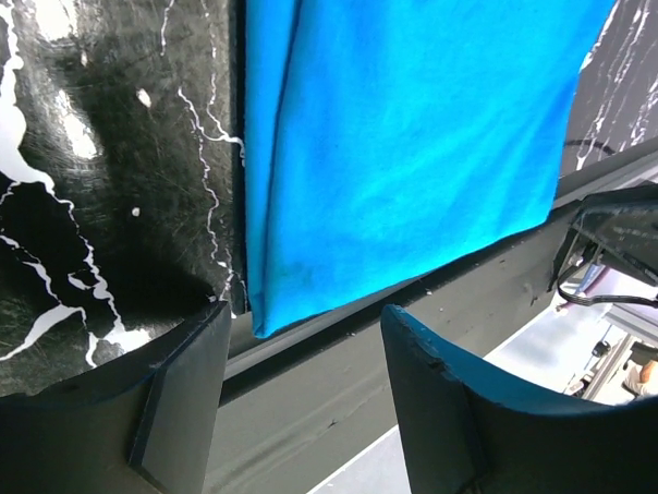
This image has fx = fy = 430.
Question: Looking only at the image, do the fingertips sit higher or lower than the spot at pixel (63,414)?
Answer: Higher

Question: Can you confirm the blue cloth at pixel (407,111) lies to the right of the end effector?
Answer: Yes

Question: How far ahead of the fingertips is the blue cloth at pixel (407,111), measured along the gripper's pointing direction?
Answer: 2.0 inches

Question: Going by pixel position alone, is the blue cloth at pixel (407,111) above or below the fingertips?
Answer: Above

